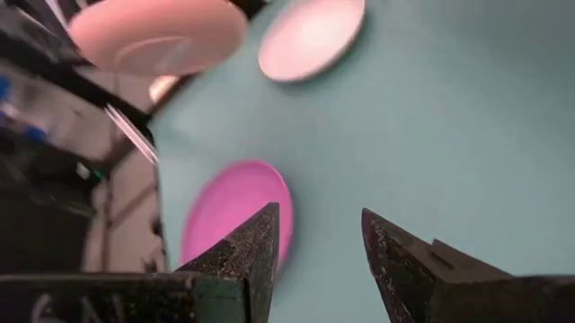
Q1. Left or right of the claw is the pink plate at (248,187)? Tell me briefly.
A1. I'd say left.

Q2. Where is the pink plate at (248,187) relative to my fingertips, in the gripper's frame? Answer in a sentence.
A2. Shift 71 mm to the left, 129 mm down and 294 mm forward.

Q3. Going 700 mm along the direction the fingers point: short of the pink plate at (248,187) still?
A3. No.

